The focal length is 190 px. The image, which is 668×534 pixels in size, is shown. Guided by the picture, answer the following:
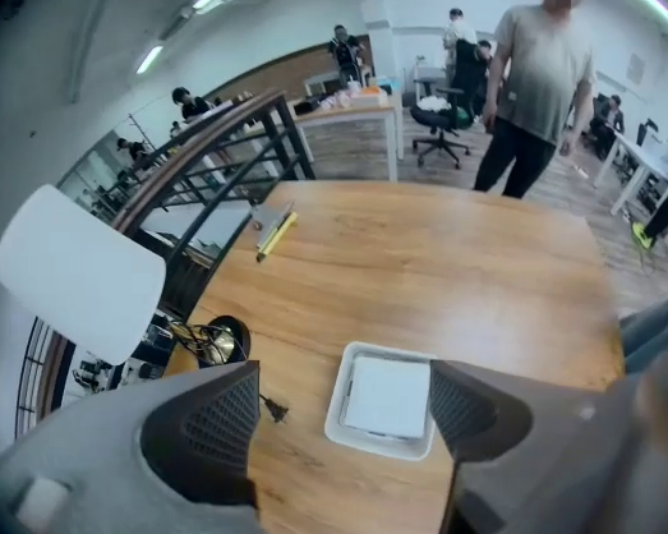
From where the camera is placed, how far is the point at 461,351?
0.828 feet

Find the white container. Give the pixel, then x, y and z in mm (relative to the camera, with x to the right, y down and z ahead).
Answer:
(379,449), at (50, 217, 173)

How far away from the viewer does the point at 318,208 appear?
51.7 centimetres

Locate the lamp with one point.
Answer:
[77, 271]

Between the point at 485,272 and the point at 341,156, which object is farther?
the point at 341,156

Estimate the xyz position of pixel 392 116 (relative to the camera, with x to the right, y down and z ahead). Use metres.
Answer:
(0.346, -0.938, 0.994)

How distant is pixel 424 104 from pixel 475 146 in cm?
90.0

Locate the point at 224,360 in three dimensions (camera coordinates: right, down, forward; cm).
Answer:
(-20.3, 17.0, 31.1)

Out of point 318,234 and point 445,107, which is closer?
point 318,234

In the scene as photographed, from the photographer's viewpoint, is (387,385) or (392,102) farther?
(392,102)

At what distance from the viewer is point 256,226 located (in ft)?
1.769

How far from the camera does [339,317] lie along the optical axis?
339 millimetres

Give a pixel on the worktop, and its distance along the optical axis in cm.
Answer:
[459, 266], 33.1 cm

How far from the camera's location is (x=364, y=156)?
207.9cm

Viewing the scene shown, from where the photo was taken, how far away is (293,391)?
287 mm

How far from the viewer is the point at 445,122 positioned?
1.372 meters

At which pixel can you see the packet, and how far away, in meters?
[387,397], 0.205 meters

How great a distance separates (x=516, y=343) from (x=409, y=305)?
0.201 m

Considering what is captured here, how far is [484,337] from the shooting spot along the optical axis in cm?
25.2

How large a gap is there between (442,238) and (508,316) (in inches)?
8.03

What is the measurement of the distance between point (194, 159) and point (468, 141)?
2864 millimetres
